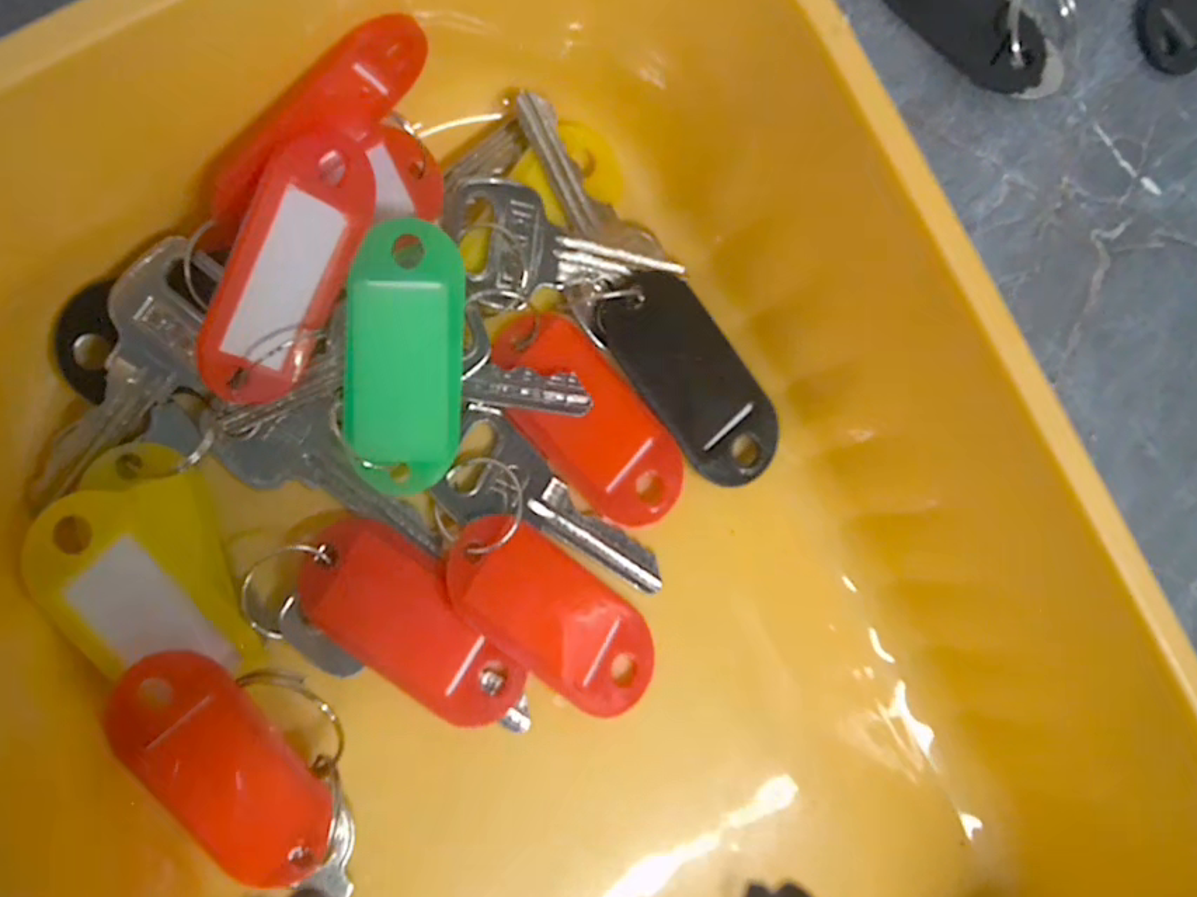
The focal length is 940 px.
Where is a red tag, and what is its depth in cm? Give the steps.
Pixel: (526, 591)
Edges: (456, 541), (645, 689)
Size in the image = √((645 - 456)² + (689 - 541)²) = 240 px
True size ≈ 4.8 cm
Depth = focal length · true size / size in the image = 940 · 4.8 / 240 = 18.8 cm
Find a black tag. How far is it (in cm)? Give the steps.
Pixel: (677, 358)
Edges: (622, 284), (762, 472)
Size in the image = √((762 - 622)² + (472 - 284)²) = 234 px
True size ≈ 4.9 cm
Depth = focal length · true size / size in the image = 940 · 4.9 / 234 = 19.7 cm
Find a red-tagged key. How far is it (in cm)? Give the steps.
Pixel: (190, 732)
Edges: (129, 667), (314, 871)
Size in the image = √((314 - 129)² + (871 - 667)²) = 275 px
True size ≈ 4.9 cm
Depth = focal length · true size / size in the image = 940 · 4.9 / 275 = 16.7 cm
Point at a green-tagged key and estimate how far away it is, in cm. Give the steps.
Pixel: (404, 288)
Edges: (345, 354), (463, 358)
Size in the image = √((463 - 345)² + (358 - 354)²) = 118 px
True size ≈ 2.2 cm
Depth = focal length · true size / size in the image = 940 · 2.2 / 118 = 17.5 cm
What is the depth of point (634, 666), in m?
0.192
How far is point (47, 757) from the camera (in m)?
0.144
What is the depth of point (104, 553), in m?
0.166
